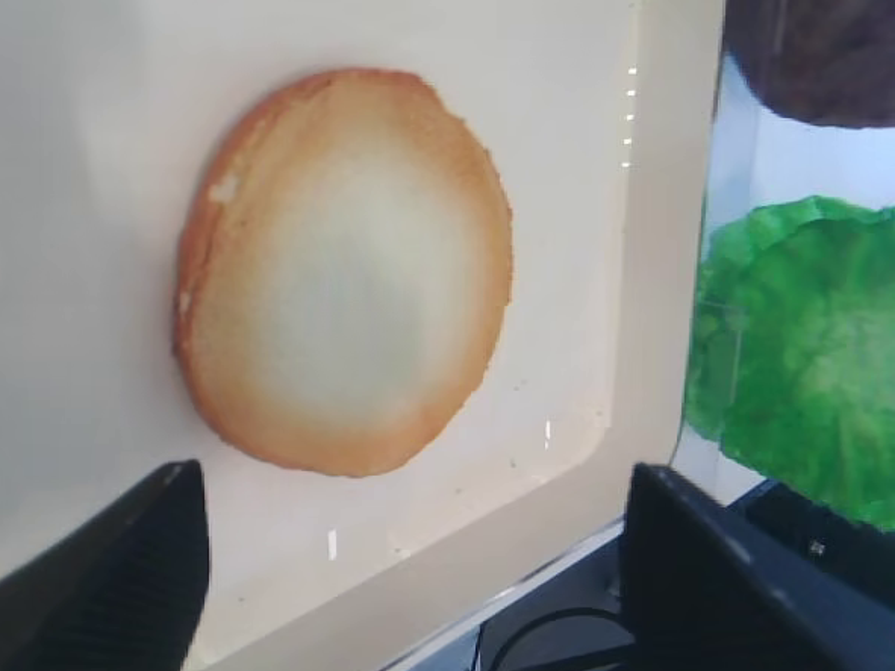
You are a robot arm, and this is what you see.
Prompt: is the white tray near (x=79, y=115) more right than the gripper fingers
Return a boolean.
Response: false

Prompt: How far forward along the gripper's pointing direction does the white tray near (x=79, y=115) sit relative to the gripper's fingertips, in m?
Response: about 0.04 m

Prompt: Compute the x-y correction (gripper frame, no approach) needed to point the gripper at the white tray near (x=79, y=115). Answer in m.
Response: left 0.06 m; up 0.05 m

